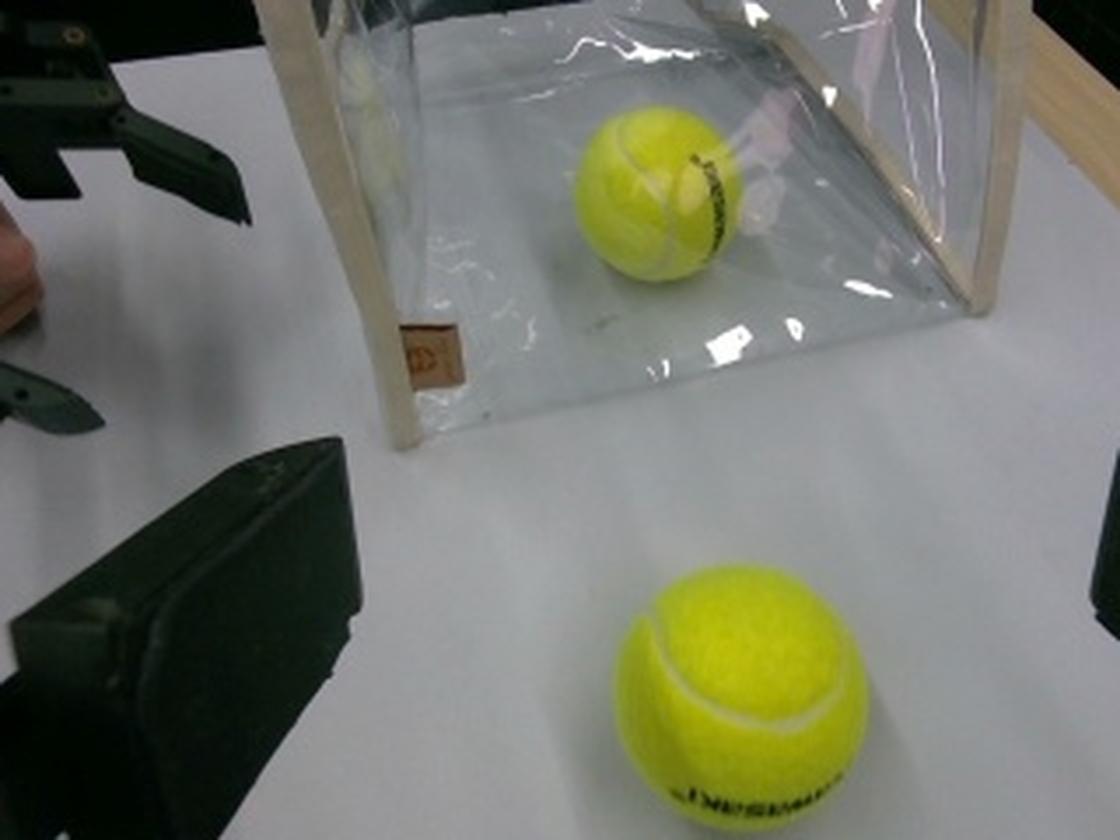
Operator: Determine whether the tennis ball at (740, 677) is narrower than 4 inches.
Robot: yes
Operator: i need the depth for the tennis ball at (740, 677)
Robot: 17.5 centimeters
